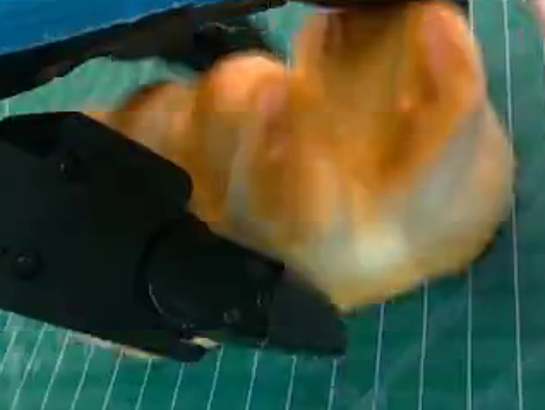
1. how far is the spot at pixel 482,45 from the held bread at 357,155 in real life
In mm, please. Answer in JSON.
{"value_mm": 80}
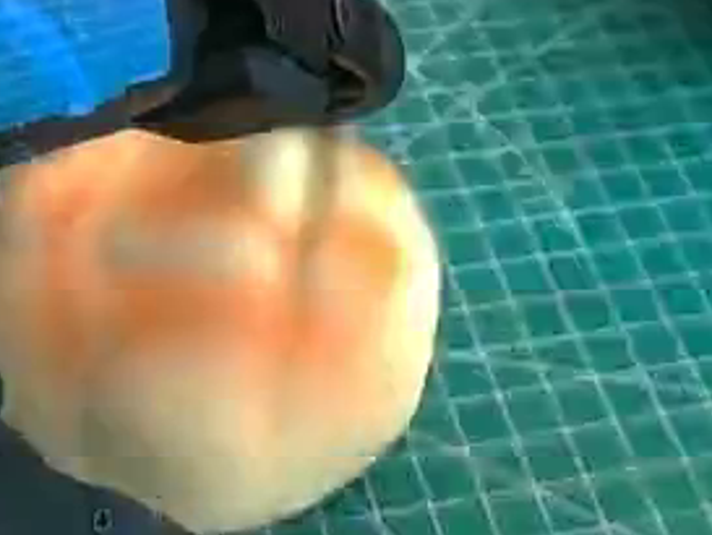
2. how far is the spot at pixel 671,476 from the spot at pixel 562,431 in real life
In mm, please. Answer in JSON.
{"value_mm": 21}
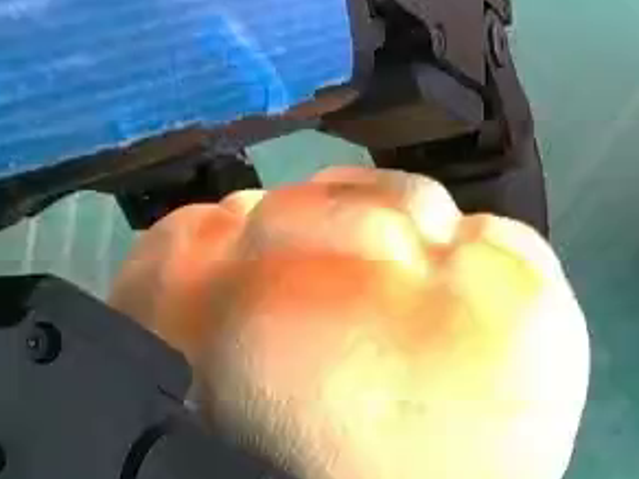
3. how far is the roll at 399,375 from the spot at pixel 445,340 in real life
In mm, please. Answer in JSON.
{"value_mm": 8}
